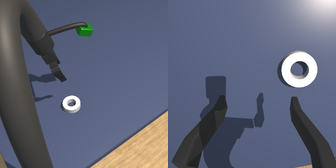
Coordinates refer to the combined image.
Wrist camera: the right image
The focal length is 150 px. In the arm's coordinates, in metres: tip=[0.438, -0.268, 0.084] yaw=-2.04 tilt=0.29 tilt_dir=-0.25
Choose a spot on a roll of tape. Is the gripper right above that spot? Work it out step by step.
Roll of tape: at (302, 78)
Where the gripper would land: (266, 72)
Gap right in the image ≈ 0.063 m
Gap up in the image ≈ -0.003 m
Image right, in the arm's axes = (cos(yaw), sin(yaw)) = (cos(-2.04), sin(-2.04)) = (-0.452, -0.892)
Image up, in the arm's axes = (-sin(yaw), cos(yaw)) = (0.892, -0.452)
Move = gap right · image right + gap up · image up = 0.063 · (-0.452, -0.892) + (-0.003) · (0.892, -0.452) = (-0.031, -0.055) m
Target = tip + move = (0.438, -0.268) + (-0.031, -0.055) = (0.407, -0.323) m
Length of the move = √((-0.031)² + (-0.055)²) = 0.063 m
Lined up (within 0.02 m)? 0.063 ≥ 0.02, so no
